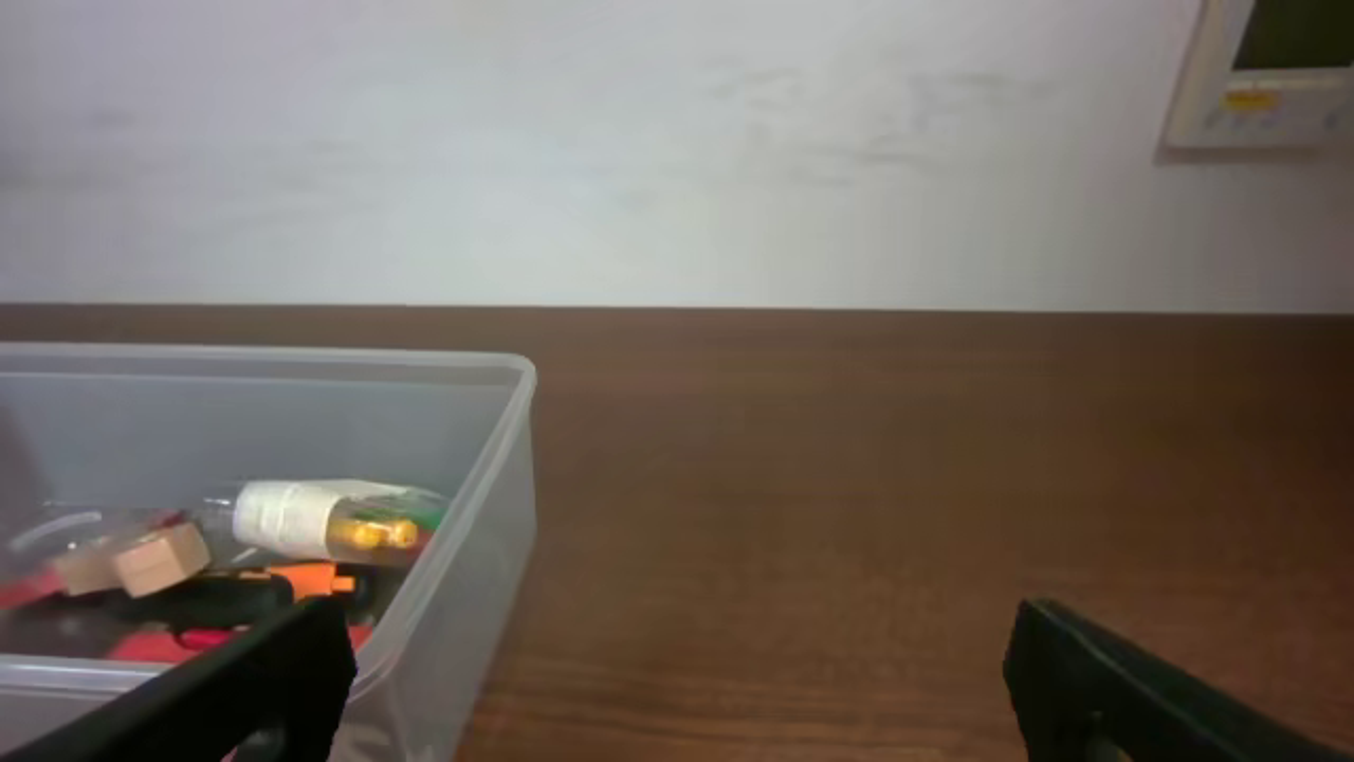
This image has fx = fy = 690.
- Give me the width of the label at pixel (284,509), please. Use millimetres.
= 29
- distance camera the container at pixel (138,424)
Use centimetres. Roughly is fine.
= 36
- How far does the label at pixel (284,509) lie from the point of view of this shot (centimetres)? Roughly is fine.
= 30
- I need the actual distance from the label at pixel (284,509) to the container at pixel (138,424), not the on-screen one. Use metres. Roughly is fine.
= 0.14
